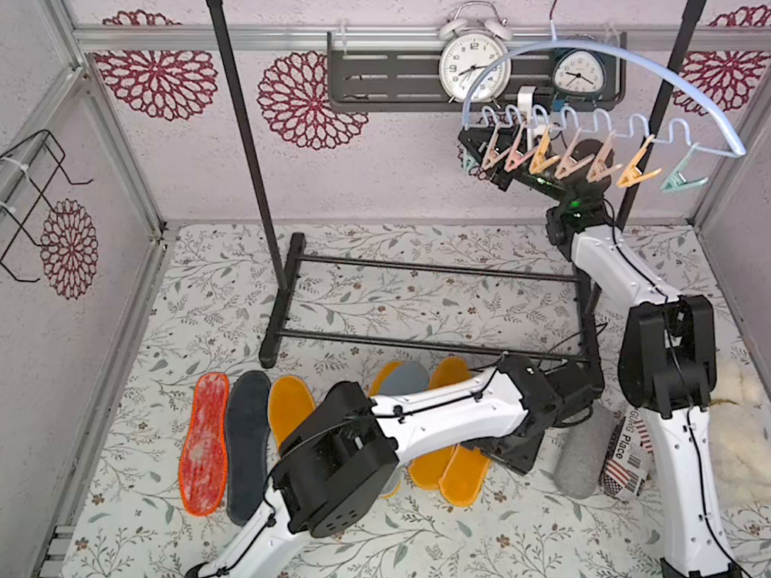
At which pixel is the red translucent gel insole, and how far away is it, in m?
(204, 455), 0.902 m
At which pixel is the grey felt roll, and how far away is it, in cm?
(580, 449), 88.3 cm
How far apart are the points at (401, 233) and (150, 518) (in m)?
0.692
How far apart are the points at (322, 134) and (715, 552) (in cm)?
91.1
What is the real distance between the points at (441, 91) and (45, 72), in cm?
63.0
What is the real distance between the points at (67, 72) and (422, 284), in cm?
71.4
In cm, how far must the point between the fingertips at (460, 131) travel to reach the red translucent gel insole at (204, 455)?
64.1
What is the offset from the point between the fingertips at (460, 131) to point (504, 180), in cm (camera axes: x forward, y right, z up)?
-2.6, 6.2, -8.0
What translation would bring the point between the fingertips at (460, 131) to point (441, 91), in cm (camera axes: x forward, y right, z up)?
6.8, -2.5, 8.3
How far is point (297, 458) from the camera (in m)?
0.553
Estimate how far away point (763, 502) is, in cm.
84.4
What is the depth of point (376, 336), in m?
1.056
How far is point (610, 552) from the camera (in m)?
0.820
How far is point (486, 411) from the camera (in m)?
0.599
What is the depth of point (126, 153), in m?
1.113
